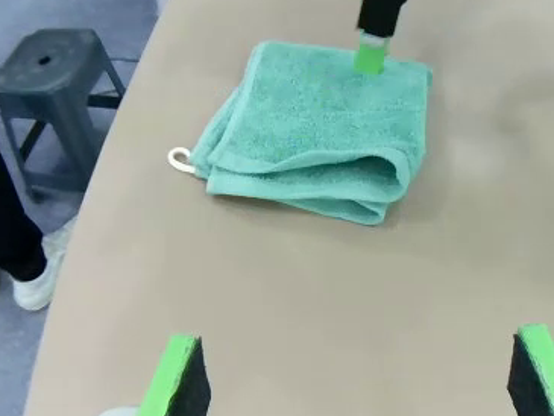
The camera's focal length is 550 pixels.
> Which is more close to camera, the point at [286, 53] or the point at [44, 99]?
Of the point at [286, 53] and the point at [44, 99], the camera is closer to the point at [286, 53].
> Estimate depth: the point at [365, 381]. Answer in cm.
Looking through the camera, the point at [365, 381] is about 34.6 centimetres away.
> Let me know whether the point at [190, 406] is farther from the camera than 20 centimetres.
No
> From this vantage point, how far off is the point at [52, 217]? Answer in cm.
The photo places the point at [52, 217] at a depth of 155.6 centimetres.
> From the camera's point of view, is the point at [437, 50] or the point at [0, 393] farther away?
Comparing the point at [437, 50] and the point at [0, 393], the more distant object is the point at [0, 393].
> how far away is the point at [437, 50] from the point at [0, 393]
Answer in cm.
In the real scene, the point at [0, 393] and the point at [437, 50] are separated by 130.3 centimetres, point to point.
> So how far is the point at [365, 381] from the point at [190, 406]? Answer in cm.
distance from the point at [365, 381] to the point at [190, 406] is roughly 25.0 centimetres
